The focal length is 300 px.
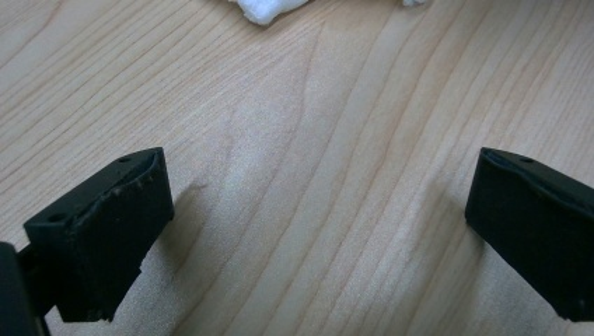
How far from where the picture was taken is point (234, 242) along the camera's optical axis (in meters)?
0.09

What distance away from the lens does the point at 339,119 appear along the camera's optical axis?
107 mm

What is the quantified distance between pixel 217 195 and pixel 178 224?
15 mm

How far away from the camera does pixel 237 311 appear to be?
83 mm

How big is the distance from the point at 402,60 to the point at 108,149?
0.11 m

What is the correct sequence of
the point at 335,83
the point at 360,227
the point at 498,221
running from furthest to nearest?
the point at 335,83 → the point at 360,227 → the point at 498,221

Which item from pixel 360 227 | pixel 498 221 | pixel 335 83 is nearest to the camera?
pixel 498 221

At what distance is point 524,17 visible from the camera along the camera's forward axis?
0.415ft

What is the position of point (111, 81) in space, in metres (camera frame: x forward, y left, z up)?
(0.113, 0.069, 0.032)

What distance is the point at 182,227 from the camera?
0.302 ft

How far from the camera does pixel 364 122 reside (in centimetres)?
10.6

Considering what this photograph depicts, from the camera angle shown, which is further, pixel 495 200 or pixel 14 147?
pixel 14 147

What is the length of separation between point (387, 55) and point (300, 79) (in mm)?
36

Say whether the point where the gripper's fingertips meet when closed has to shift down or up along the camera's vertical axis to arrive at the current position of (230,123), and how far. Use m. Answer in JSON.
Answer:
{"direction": "up", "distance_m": 0.022}

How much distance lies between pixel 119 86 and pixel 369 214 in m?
0.10

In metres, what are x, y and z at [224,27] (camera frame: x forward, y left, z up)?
(0.123, 0.029, 0.057)

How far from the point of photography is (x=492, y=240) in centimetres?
7.5

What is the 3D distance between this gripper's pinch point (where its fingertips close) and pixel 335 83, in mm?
38

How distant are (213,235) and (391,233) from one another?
0.05m

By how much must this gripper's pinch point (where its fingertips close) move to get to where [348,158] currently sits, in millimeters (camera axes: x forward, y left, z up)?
(-11, -7, 10)

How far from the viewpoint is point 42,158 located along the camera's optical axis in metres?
0.10

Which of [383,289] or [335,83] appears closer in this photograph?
[383,289]

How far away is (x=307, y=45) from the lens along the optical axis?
12.0 cm

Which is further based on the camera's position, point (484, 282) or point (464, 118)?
point (464, 118)

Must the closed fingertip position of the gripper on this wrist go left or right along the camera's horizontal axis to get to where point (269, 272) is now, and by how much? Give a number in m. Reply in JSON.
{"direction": "left", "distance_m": 0.018}

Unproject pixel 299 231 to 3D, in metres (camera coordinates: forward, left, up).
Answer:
(0.092, -0.001, -0.019)
